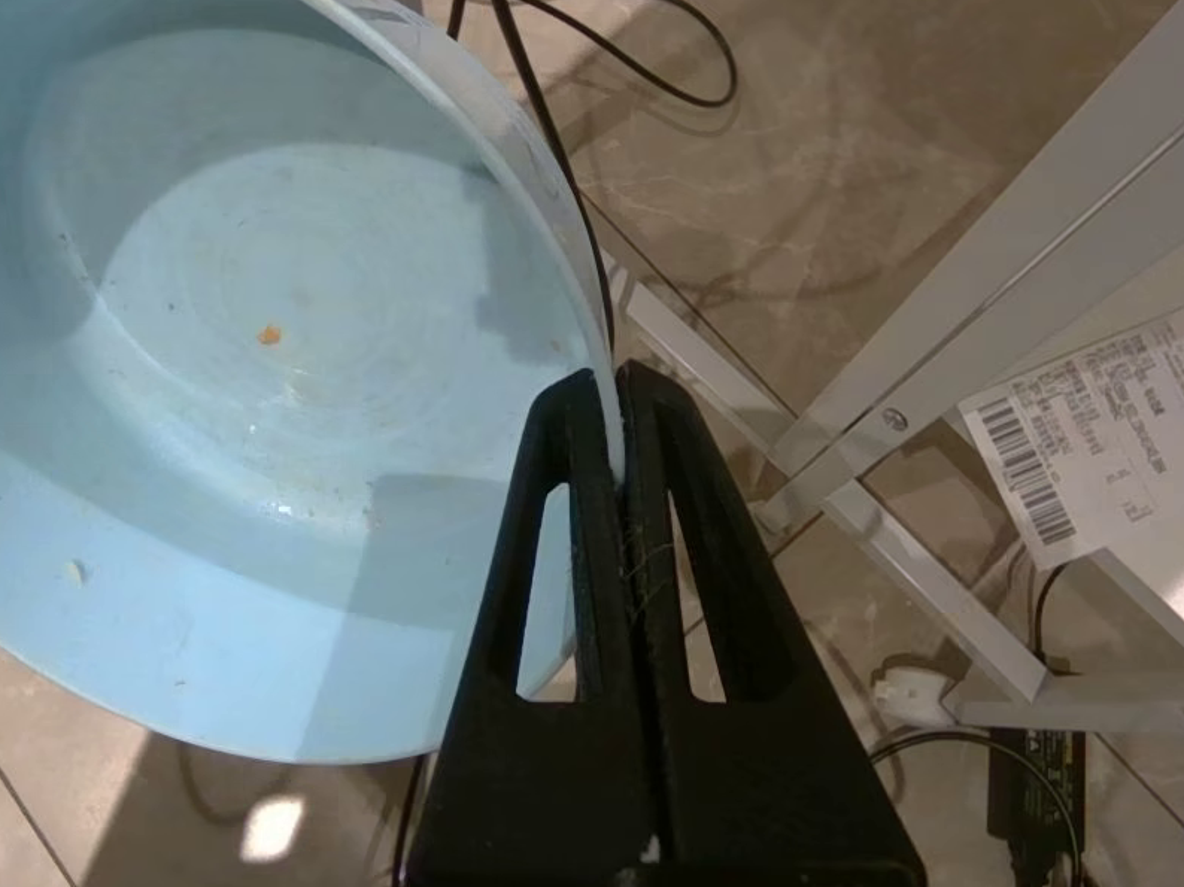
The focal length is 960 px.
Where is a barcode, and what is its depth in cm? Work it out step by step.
Pixel: (1023, 473)
Edge pixels: (989, 404), (1056, 542)
Size in pixels = √((1056 − 989)² + (542 − 404)²) = 153 px
Actual size ≈ 6.7 cm
Depth = focal length × actual size ÷ size in pixels = 960 × 6.7 ÷ 153 = 42.0 cm
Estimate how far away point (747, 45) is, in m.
0.824
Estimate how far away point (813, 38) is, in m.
0.826
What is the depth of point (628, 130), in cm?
80.3
